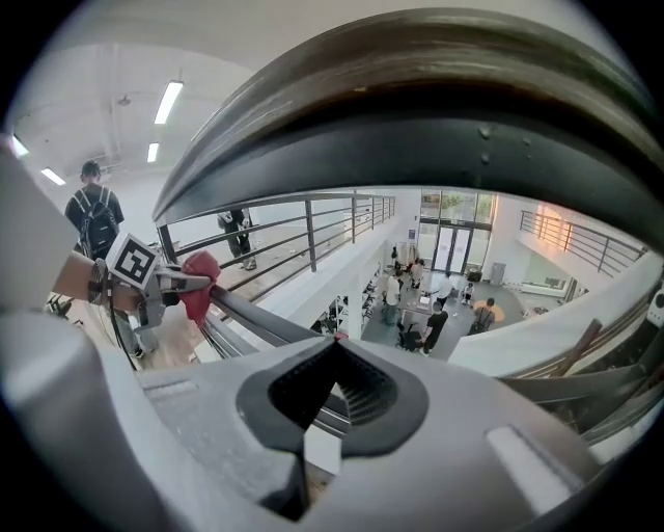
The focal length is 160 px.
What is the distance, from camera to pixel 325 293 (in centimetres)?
169.2

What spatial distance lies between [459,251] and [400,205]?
11.920 feet

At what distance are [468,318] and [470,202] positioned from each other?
496.3cm

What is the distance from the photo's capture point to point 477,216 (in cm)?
548.4

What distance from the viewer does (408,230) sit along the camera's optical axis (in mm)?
6906

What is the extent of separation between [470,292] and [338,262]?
5846 mm

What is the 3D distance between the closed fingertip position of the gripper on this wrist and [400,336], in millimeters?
4524

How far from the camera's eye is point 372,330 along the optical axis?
423.4 cm

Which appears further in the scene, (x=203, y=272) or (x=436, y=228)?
(x=436, y=228)

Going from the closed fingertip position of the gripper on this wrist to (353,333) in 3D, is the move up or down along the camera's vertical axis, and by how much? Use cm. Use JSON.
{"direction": "down", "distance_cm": 164.8}

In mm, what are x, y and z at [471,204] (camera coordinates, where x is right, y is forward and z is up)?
(5978, 5430, 2612)

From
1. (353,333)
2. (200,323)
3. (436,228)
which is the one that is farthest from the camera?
(436,228)

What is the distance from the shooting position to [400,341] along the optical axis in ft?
12.360

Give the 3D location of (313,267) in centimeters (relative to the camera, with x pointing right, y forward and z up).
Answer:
(-27.2, 183.6, -5.3)

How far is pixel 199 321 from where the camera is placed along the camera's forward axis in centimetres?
26.6

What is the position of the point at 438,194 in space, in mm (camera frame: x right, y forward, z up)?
(4538, 5957, 3050)

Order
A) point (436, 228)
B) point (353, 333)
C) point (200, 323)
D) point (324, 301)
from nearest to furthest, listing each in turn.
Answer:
point (200, 323)
point (324, 301)
point (353, 333)
point (436, 228)

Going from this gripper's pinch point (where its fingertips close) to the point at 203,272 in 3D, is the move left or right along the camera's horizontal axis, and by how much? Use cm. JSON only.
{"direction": "left", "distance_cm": 28.0}

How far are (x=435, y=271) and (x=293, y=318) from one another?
26.365 ft

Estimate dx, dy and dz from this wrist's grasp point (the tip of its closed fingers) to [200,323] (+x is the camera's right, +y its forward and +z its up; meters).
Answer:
(-0.293, 0.162, -0.081)

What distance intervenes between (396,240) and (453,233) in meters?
2.759

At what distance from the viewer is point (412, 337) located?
3.597 metres

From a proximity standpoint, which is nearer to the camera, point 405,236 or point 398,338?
point 398,338

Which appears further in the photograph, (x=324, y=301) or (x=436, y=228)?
(x=436, y=228)

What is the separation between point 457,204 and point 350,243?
6303 millimetres

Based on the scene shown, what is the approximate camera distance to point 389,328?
13.964 ft

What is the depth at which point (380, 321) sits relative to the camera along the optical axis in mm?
4559
